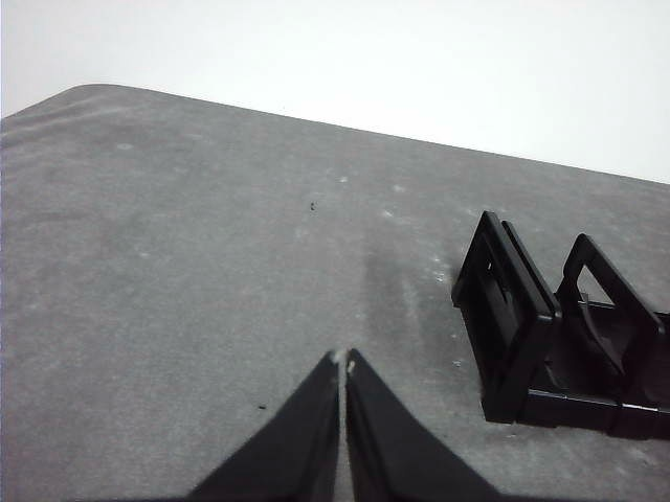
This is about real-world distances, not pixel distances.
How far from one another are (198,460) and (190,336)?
86mm

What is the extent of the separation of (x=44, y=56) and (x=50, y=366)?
0.59 m

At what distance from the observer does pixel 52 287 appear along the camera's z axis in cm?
30.8

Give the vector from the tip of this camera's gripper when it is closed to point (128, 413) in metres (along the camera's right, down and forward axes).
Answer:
(-0.109, 0.052, 0.117)

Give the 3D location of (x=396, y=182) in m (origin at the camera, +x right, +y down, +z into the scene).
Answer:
(0.063, -0.081, 0.558)

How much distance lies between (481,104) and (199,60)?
0.40 m

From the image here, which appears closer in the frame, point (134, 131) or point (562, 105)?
point (134, 131)

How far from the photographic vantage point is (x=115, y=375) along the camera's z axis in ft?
0.85

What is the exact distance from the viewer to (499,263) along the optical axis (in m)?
0.30

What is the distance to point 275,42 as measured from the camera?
0.65 m

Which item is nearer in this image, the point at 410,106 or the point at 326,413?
the point at 326,413

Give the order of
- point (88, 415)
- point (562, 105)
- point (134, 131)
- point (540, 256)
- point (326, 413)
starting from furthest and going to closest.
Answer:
point (562, 105)
point (134, 131)
point (540, 256)
point (88, 415)
point (326, 413)

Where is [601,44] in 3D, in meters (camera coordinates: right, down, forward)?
(0.345, -0.277, 0.636)

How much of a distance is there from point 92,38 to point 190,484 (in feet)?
2.15

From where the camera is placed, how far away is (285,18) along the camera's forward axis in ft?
2.08

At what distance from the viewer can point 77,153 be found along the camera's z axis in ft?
1.57

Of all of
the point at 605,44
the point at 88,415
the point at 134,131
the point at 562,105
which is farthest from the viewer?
the point at 562,105

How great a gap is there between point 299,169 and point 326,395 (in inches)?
18.26

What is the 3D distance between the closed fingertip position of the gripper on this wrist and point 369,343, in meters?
0.20

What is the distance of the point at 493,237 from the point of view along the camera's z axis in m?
0.31

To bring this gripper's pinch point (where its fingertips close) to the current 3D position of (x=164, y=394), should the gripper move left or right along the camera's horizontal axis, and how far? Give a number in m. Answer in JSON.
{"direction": "left", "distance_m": 0.095}

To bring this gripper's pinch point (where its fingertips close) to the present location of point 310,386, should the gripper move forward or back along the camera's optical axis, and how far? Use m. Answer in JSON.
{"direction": "back", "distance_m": 0.022}

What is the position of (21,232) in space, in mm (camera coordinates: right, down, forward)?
(-237, -14, 352)

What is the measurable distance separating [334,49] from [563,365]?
0.51 meters

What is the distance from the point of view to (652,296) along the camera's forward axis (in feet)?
1.43

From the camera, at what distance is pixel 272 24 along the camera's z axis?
639 millimetres

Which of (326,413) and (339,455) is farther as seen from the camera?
(339,455)
